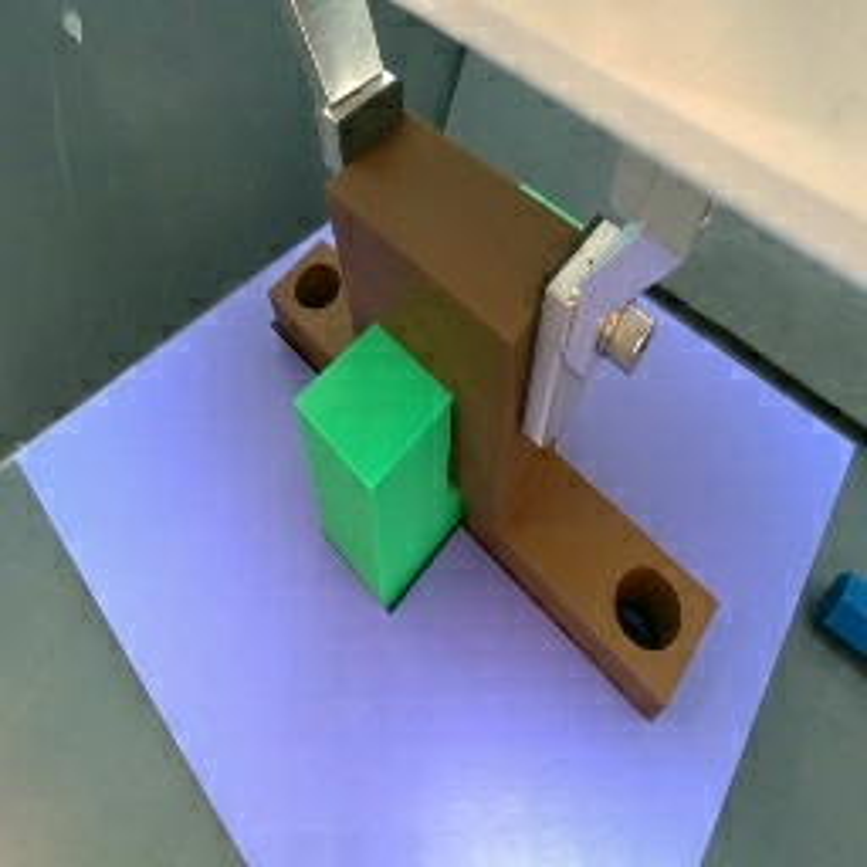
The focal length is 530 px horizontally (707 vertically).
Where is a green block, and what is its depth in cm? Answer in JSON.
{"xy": [374, 421], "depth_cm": 13.6}
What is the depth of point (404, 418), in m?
0.14
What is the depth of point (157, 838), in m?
0.18
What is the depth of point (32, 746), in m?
0.19
